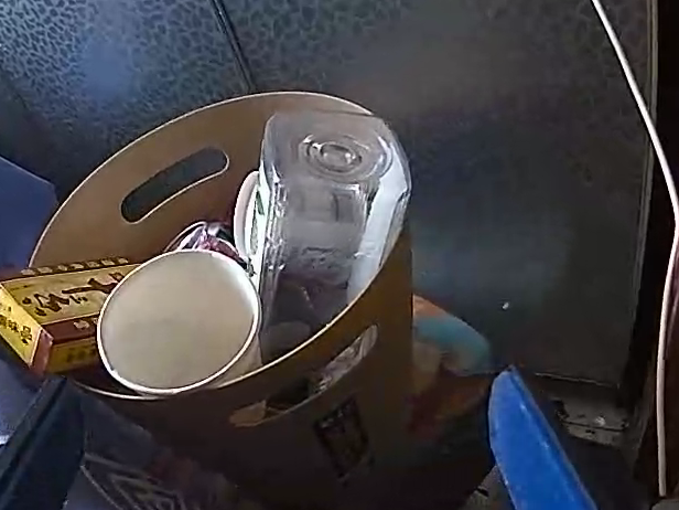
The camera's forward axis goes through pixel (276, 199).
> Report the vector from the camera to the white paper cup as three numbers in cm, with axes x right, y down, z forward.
[-4.5, 4.9, 28.8]
